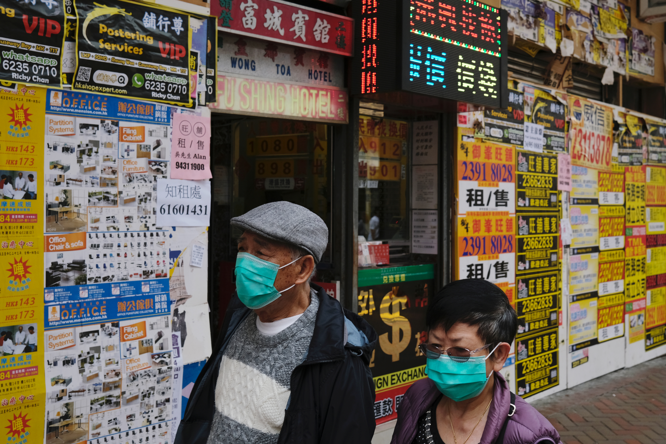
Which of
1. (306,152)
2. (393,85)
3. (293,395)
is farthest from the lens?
(306,152)

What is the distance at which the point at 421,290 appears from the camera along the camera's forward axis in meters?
5.68

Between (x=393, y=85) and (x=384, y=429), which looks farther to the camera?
(x=384, y=429)

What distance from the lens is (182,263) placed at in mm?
3797

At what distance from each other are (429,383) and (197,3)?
2761 millimetres

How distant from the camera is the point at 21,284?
3.15 meters

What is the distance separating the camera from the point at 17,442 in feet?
10.2

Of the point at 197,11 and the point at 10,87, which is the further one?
the point at 197,11

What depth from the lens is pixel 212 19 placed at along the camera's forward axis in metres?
3.89

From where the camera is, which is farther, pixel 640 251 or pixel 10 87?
pixel 640 251

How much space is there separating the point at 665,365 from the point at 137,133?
7.85 m

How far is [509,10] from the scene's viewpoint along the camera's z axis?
20.2 ft

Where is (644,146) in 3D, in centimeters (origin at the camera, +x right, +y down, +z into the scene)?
(436, -105, 854)

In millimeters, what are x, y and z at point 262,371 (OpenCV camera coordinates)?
(-244, 514, 2098)

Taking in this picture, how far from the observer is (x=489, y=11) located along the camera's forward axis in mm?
5176

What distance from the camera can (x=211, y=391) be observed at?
227 cm

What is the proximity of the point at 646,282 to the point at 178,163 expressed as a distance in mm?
7377

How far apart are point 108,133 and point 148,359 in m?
1.34

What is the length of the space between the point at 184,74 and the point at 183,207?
0.82 metres

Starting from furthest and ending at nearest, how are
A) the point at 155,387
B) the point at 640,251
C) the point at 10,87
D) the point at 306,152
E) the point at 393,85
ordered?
the point at 640,251, the point at 306,152, the point at 393,85, the point at 155,387, the point at 10,87

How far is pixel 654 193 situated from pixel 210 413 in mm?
8454

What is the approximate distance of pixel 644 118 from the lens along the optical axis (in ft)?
27.7

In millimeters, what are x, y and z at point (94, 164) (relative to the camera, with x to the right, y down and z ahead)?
(-1334, -323, 3414)
